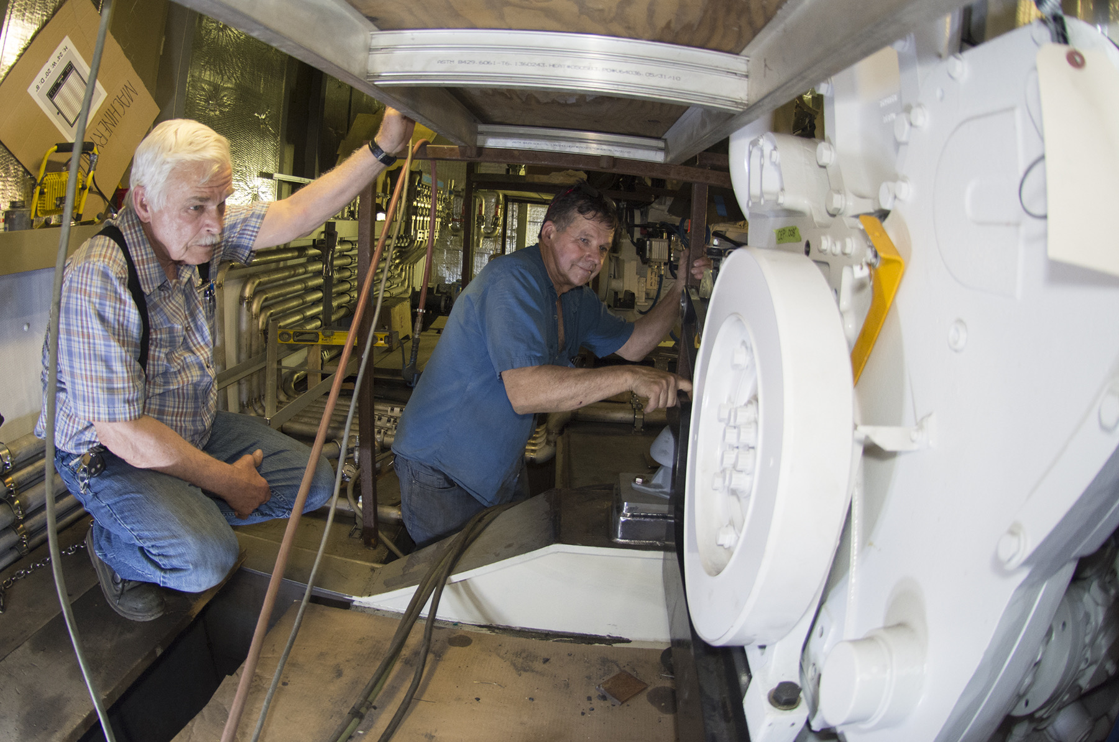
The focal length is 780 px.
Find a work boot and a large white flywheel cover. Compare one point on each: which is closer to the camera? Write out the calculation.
Work boot: at (125, 590), depth ~ 179.2 cm
Large white flywheel cover: at (764, 449), depth ~ 99.2 cm
Comparison: 99.2 < 179.2
Answer: large white flywheel cover
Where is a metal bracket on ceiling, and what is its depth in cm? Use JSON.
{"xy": [559, 65], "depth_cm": 119.4}
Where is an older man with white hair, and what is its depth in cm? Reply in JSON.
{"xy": [166, 369], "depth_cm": 173.7}
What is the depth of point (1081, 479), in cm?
70.8
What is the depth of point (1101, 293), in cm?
71.2
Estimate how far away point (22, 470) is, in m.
1.939
